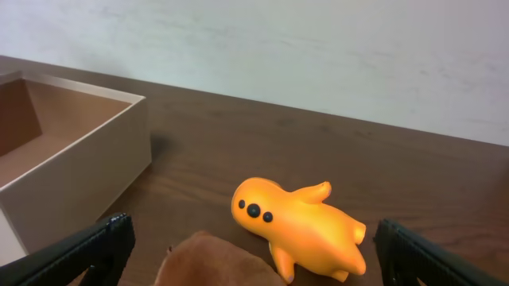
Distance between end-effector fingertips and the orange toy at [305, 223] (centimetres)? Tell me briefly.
Looks like 16.0 cm.

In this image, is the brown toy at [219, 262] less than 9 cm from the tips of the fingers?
No

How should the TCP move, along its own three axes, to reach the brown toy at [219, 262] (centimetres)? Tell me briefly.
Go 2.5 cm left, 9.0 cm down and 6.5 cm forward.

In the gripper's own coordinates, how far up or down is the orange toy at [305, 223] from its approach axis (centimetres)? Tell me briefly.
It's 9.8 cm down in the gripper's frame.

